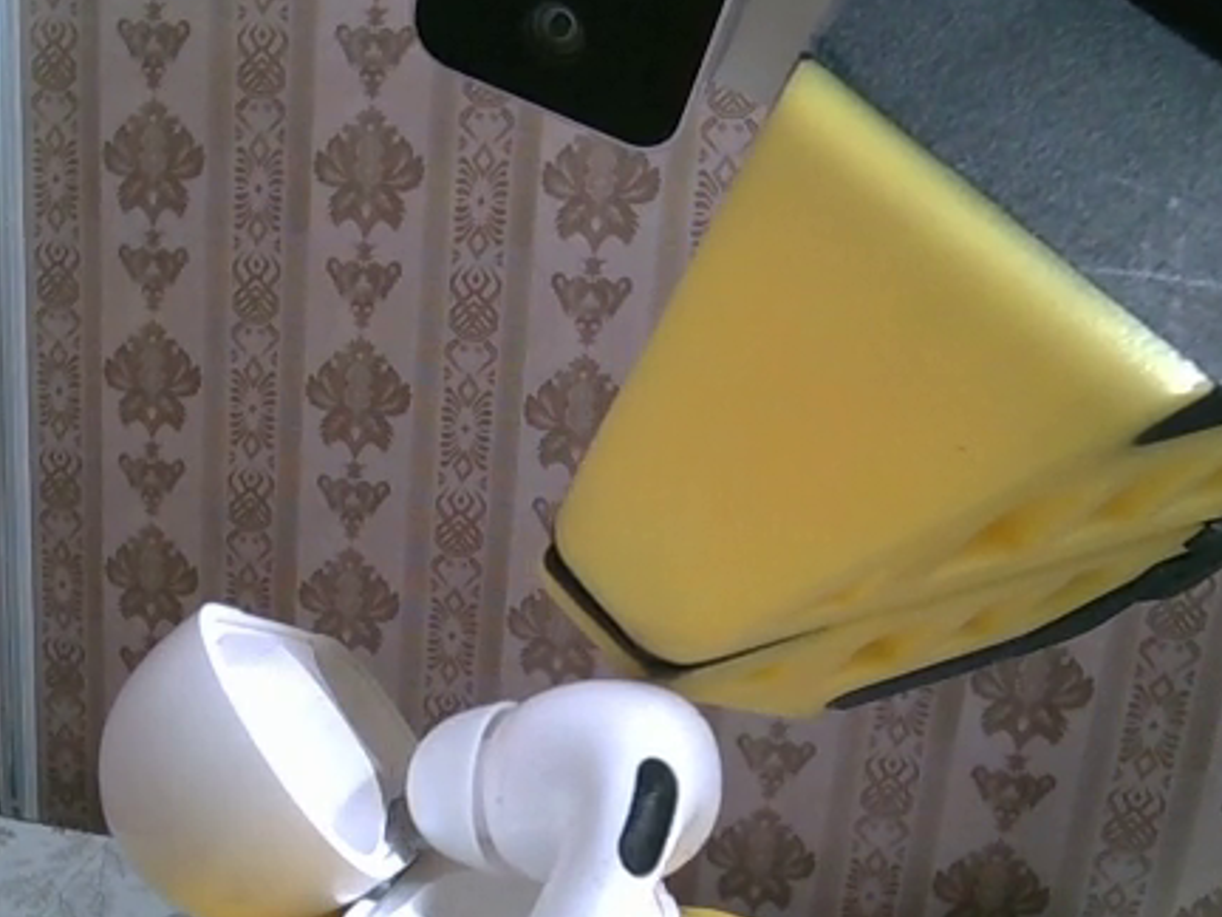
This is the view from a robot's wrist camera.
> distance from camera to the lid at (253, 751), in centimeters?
6.2 cm
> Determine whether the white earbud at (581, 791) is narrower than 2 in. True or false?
true
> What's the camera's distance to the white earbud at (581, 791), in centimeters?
6.9 cm
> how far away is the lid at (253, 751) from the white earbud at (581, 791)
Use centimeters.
2.0 cm
